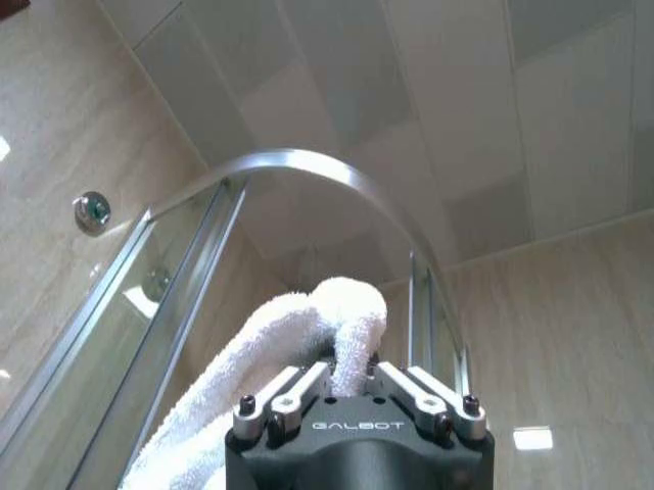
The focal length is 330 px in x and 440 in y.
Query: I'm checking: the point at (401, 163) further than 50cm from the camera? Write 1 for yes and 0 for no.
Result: 1
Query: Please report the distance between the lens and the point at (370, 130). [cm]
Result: 117.8cm
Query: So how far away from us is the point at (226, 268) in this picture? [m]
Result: 1.432m
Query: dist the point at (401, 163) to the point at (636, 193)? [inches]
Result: 31.5in
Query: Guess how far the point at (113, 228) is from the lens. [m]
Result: 1.020m
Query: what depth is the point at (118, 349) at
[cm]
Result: 94.2cm
